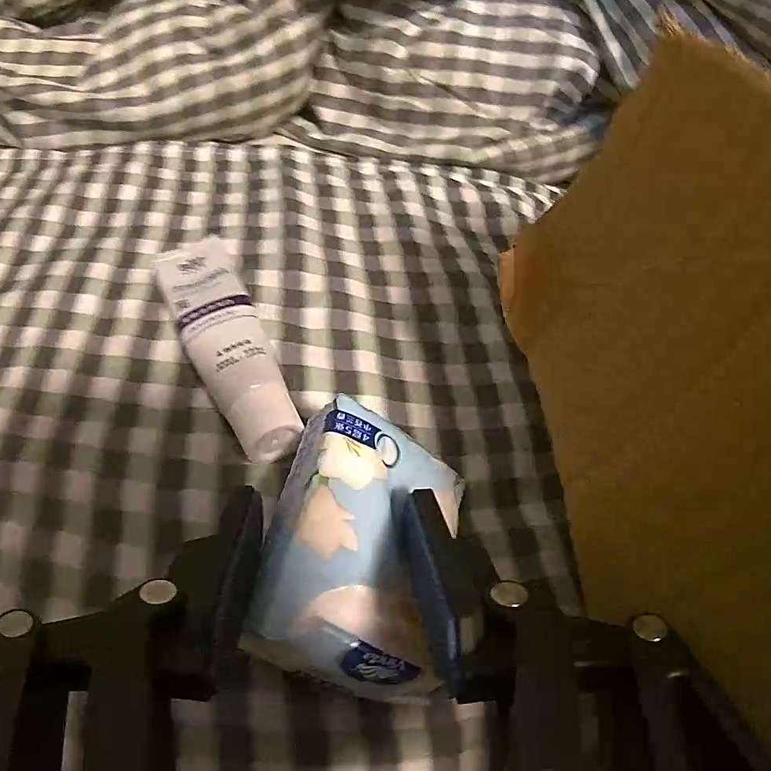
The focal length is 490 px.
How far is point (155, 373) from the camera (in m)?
0.164
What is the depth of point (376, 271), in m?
0.213
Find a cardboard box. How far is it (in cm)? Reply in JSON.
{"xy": [734, 313], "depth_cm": 6.6}
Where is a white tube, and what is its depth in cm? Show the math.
Pixel: (221, 331)
Endpoints: (195, 367), (264, 337)
Apparent size = √((264 − 195)² + (367 − 337)²) = 75 px
Physical size ≈ 2.6 cm
Distance = focal length × physical size ÷ apparent size = 490 × 2.6 ÷ 75 = 17.0 cm
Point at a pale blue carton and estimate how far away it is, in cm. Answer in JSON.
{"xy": [334, 609], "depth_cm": 9.8}
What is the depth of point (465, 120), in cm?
25.5
